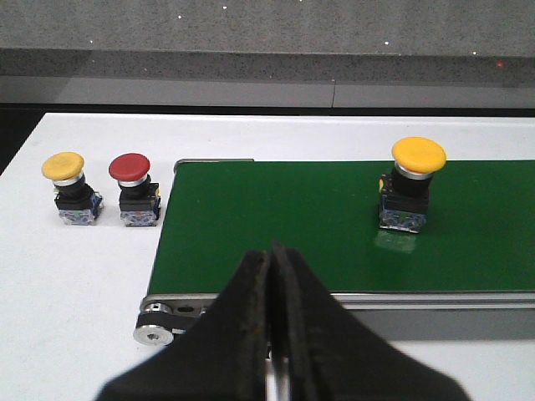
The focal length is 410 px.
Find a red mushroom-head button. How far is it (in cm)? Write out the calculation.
Location: (130, 166)
Opposite edges: (109, 167), (149, 167)
Span in the image = 149 − 109 = 40 px
Physical span ≈ 3.7 cm
Depth = focal length × physical span / span in the image = 410 × 3.7 / 40 = 37.9 cm
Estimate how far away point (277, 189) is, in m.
0.382
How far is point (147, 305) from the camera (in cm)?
29.4
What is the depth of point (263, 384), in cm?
7.3
